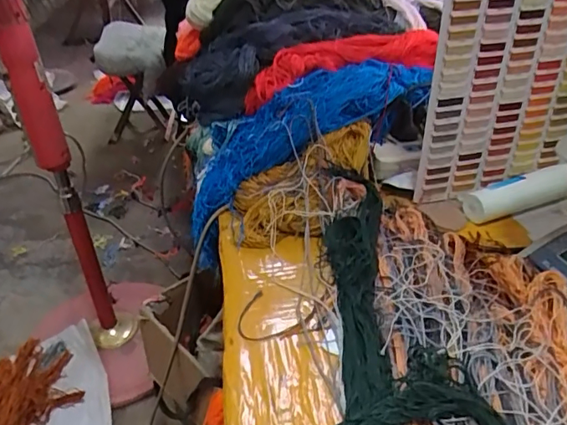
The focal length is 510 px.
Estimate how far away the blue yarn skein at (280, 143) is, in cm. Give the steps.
Endpoints: (195, 245), (427, 67)
True size ≈ 40.0 cm
Size in the image = √((427 - 195)² + (245 - 67)²) = 292 px
Distance from the camera = focal length × true size / size in the image = 510 × 40.0 / 292 = 69.9 cm
